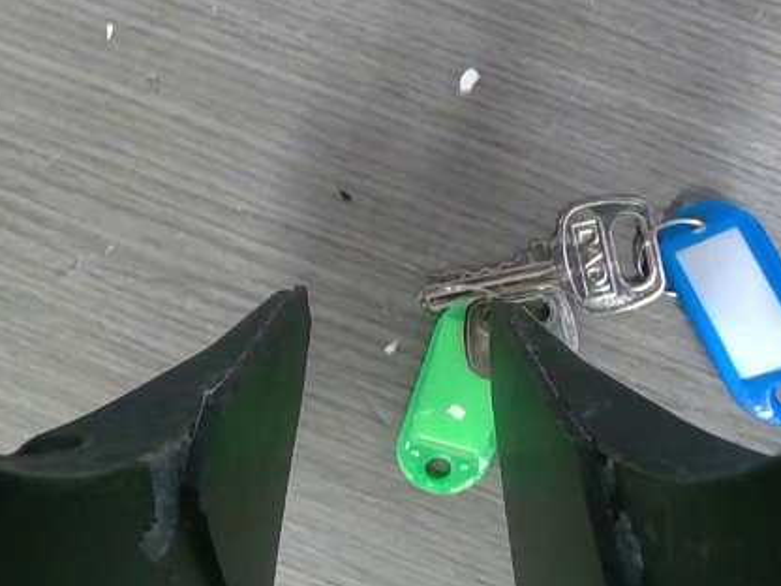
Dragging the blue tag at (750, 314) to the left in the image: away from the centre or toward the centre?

toward the centre

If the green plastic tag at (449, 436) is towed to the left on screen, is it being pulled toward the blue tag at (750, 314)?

no

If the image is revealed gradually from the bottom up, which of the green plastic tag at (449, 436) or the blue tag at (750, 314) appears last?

the blue tag

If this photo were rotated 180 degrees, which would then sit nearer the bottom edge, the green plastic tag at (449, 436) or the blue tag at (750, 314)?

the blue tag

